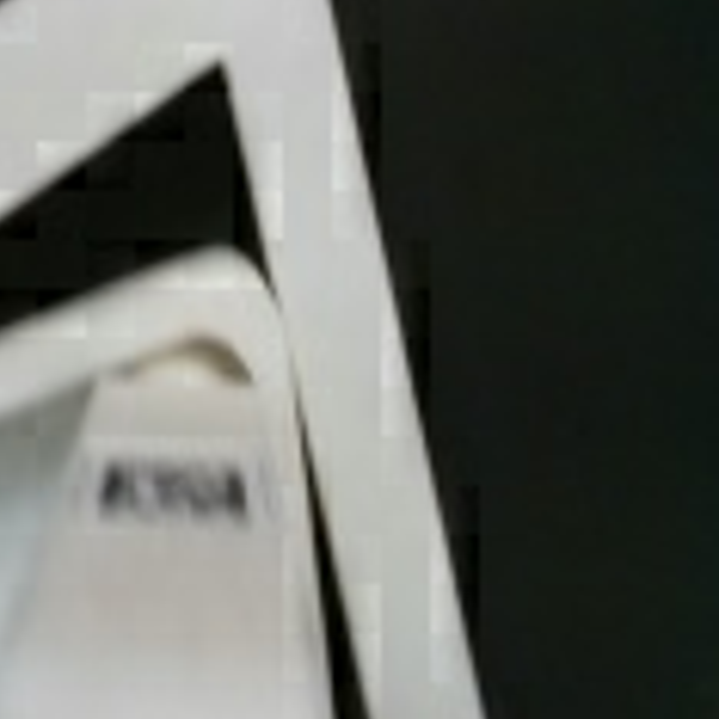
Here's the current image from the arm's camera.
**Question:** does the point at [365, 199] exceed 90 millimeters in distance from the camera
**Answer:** Yes

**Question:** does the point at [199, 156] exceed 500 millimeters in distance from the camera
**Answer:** No

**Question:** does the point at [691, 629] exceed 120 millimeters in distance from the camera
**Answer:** Yes

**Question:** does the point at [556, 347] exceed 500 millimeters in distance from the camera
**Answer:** No

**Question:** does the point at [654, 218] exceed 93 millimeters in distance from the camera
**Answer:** Yes

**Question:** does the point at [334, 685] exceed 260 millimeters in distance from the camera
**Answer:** No

